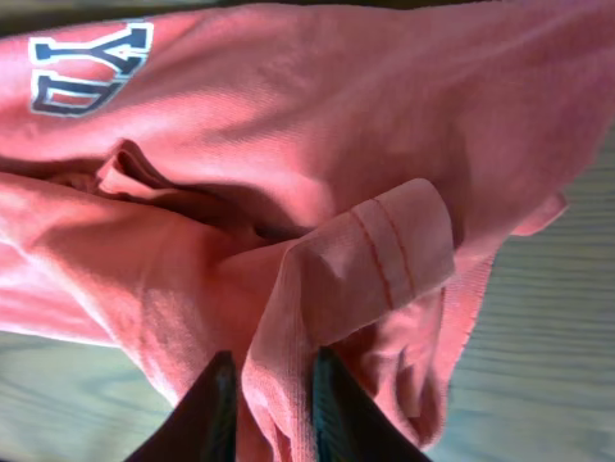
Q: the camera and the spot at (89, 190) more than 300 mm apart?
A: no
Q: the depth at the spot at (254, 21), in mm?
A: It's about 134 mm away.
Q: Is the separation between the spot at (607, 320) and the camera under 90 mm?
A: no
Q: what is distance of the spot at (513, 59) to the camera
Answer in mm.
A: Depth: 130 mm.
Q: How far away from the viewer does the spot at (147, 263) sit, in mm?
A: Somewhere near 159 mm.
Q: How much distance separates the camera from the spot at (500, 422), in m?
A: Depth: 0.226 m.
